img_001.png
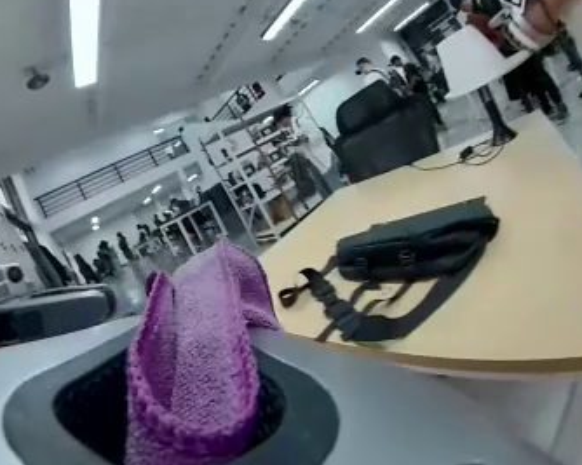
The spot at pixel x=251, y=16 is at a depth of two hundred sixty-three centimetres.
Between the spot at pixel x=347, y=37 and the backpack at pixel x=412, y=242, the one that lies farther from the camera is the spot at pixel x=347, y=37.
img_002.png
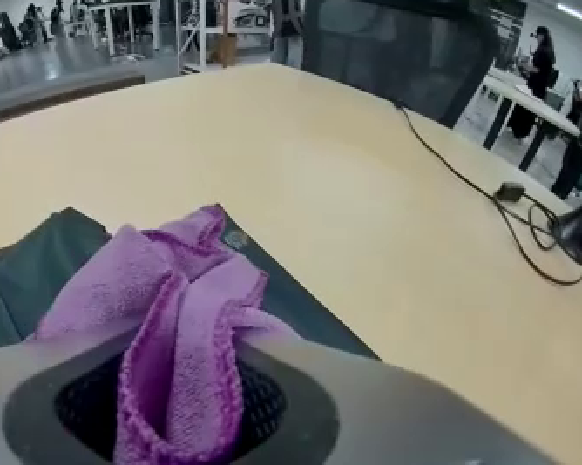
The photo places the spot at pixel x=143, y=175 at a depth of twenty-seven centimetres.
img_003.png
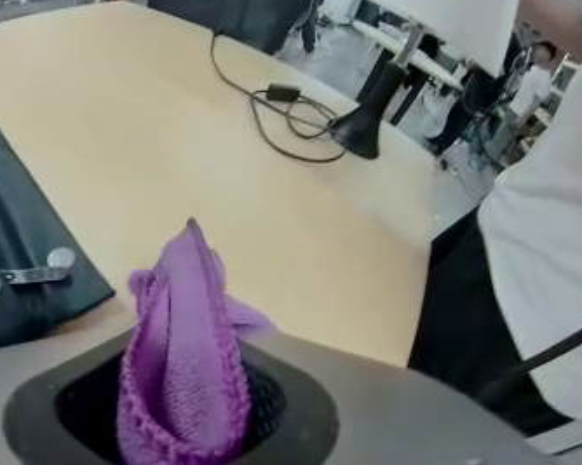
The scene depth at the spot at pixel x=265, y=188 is thirty centimetres.
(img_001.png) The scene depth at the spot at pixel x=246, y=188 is three hundred ninety-two centimetres.
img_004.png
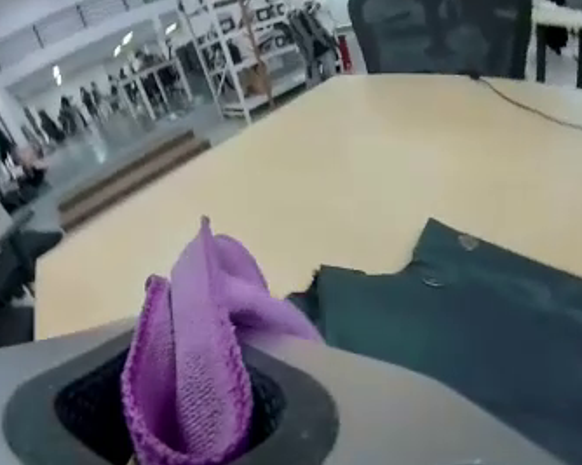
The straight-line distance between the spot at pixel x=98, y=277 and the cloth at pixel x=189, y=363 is thirty-four centimetres.
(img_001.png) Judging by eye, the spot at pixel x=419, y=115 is one hundred twenty centimetres from the camera.
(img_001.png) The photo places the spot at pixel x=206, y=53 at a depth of three hundred two centimetres.
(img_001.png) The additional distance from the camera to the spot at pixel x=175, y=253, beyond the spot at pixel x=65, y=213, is one hundred twenty-six centimetres.
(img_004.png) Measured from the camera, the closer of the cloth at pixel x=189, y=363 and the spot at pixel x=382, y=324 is the cloth at pixel x=189, y=363.
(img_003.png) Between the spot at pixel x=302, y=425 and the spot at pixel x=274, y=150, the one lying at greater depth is the spot at pixel x=274, y=150.
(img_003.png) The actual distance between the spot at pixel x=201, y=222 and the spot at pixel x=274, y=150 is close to sixteen centimetres.
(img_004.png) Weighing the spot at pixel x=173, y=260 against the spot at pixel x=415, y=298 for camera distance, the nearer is the spot at pixel x=415, y=298.
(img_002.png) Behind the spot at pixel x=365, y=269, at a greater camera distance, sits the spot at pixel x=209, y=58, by two hundred forty-three centimetres.
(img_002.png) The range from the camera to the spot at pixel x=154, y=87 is forty-seven centimetres.
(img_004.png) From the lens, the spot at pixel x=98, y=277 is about thirty-one centimetres away.
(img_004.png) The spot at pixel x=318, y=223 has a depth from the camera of thirty-three centimetres.
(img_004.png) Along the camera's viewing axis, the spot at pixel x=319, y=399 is six centimetres out.
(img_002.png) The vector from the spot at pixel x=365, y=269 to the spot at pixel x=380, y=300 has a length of three centimetres.
